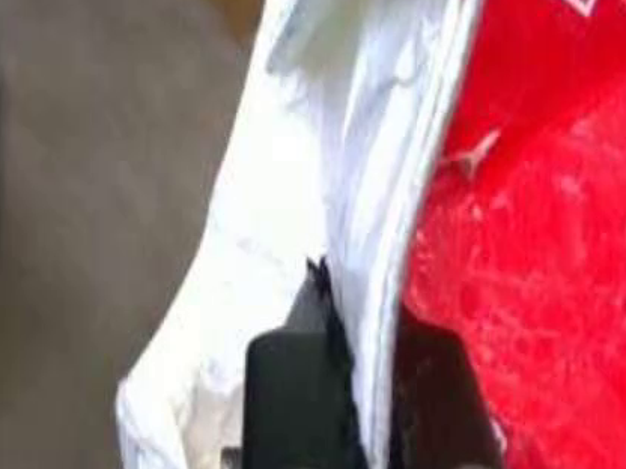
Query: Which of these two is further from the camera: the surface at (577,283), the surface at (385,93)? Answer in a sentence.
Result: The surface at (577,283) lies farther out.
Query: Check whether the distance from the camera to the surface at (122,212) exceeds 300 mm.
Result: yes
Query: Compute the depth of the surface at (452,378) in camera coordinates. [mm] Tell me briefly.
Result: Approximately 115 mm.
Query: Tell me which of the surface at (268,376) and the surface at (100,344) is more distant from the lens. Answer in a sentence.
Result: The surface at (100,344) sits farther back.
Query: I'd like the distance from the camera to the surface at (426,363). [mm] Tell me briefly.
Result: Around 118 mm.
